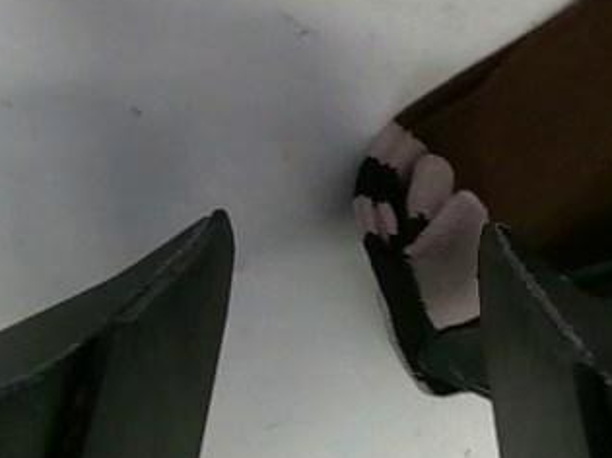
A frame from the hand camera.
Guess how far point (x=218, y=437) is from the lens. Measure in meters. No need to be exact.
0.20 m.
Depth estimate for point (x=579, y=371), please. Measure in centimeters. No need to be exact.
8 cm.
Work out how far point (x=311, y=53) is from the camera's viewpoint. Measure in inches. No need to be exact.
6 in.
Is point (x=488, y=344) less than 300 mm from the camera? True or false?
True.
